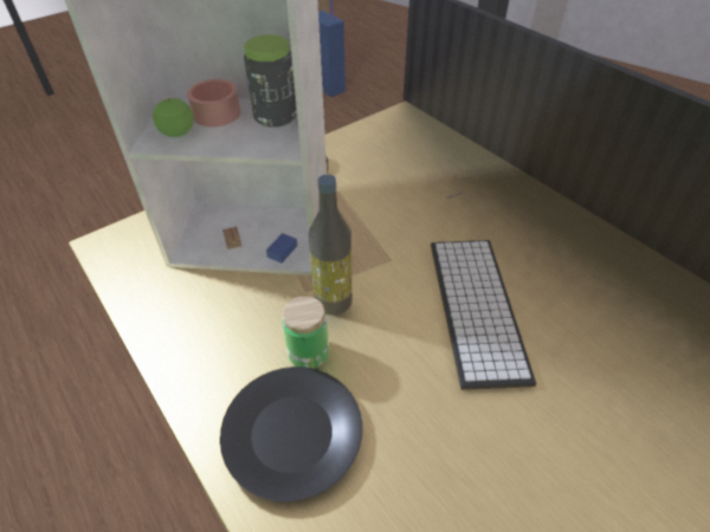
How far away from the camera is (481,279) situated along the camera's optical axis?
1.083m

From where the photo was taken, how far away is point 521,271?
3.665 feet

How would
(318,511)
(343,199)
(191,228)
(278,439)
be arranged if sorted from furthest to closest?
(343,199)
(191,228)
(278,439)
(318,511)

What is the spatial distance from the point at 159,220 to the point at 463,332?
0.637 m

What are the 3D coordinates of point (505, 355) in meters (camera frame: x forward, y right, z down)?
(0.954, 0.269, 0.159)

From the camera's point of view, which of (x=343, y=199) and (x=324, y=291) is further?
(x=343, y=199)

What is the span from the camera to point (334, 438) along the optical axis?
0.860 meters

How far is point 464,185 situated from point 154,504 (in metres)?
1.372

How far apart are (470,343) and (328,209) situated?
0.359 metres

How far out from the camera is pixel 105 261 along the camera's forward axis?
45.04 inches

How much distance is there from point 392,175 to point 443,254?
31.5 cm

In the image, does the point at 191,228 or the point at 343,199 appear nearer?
the point at 191,228

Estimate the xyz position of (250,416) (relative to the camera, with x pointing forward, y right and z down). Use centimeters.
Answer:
(88.3, -17.4, 25.1)

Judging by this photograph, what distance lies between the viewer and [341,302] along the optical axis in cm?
101.7

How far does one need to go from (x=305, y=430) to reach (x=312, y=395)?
6.4cm

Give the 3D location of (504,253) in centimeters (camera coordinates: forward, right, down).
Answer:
(115.3, 32.4, -2.7)

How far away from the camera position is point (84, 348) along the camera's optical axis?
209.7 cm

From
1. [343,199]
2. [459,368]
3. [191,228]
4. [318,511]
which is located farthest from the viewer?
[343,199]

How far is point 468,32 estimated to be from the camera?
4.240 feet

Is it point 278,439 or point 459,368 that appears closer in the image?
point 278,439

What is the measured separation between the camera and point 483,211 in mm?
1251

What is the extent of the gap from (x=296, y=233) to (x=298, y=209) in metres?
0.081

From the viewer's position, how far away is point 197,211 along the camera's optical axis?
48.89 inches
